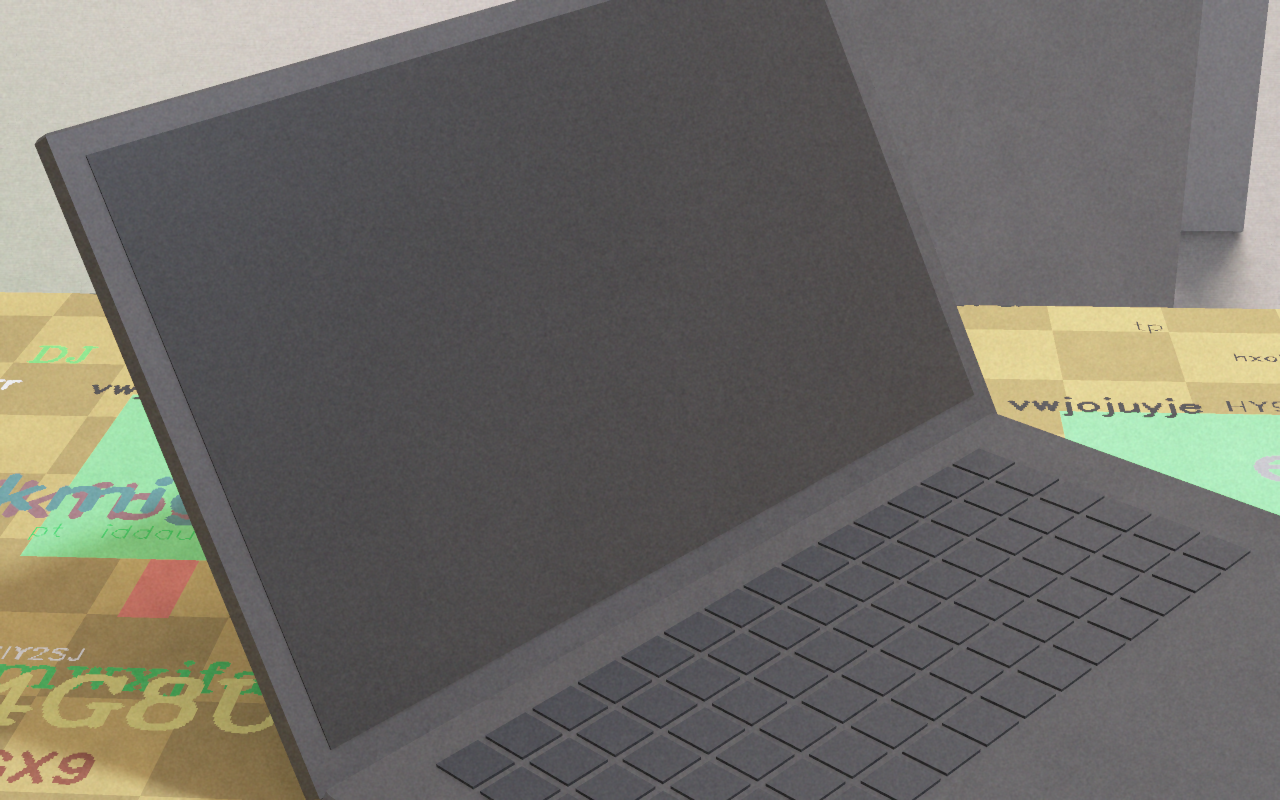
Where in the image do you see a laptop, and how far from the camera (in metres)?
[642, 436], 0.685 metres

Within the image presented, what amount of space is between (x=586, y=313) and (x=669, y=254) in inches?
1.73

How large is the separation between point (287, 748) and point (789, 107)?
30.4 centimetres

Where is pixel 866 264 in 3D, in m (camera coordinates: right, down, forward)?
(0.083, -0.050, 0.766)

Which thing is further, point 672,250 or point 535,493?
point 672,250

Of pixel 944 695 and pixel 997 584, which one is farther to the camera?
pixel 997 584

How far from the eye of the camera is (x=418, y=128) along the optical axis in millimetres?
651

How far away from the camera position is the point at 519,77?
2.230 feet

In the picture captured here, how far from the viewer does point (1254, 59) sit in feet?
10.378

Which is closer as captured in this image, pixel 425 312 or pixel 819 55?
pixel 425 312

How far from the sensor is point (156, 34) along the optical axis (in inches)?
175.35

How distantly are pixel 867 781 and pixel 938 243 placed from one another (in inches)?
61.64

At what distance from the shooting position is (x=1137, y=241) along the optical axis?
209.2 cm

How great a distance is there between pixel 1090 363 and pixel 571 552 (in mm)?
296

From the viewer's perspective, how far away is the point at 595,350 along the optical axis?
0.679 m

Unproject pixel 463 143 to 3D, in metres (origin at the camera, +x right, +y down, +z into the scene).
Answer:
(-0.056, -0.081, 0.661)

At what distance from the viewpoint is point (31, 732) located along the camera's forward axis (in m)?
0.641

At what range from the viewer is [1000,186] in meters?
2.079
